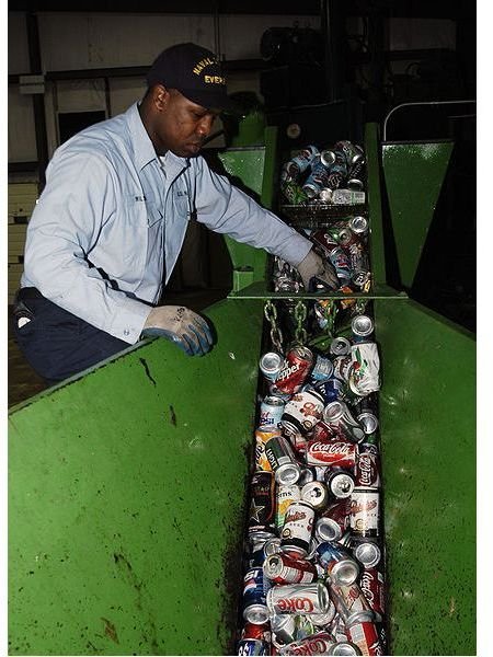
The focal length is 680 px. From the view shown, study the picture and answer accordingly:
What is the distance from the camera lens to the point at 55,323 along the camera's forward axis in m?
2.32

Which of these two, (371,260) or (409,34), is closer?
(371,260)

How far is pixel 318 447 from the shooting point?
2.49 meters

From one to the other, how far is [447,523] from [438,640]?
31 cm

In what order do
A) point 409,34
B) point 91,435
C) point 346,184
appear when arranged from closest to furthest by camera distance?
point 91,435 < point 346,184 < point 409,34

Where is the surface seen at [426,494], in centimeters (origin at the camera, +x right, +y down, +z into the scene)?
(55, 50, 205)

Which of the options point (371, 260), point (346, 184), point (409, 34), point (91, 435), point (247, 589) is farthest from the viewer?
point (409, 34)

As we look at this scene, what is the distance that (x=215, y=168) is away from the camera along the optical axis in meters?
4.20

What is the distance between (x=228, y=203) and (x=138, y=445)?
5.01ft

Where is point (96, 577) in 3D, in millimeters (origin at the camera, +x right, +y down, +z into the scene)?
(-372, 619, 1680)

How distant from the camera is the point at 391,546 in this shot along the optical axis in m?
2.26

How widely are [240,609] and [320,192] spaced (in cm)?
226

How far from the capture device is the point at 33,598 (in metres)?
1.53

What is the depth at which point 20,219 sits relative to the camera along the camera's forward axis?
1051 centimetres

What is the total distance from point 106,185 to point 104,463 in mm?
1004

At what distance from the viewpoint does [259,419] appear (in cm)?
282

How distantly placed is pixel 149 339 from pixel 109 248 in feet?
1.80

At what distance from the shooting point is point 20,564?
4.97 feet

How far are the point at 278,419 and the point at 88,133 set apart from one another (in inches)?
51.2

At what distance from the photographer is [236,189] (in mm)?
3158

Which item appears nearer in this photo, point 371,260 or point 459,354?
point 459,354

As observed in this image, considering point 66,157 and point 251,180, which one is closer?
point 66,157

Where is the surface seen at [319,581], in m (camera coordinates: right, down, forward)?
(0.23, 0.79, 2.10)
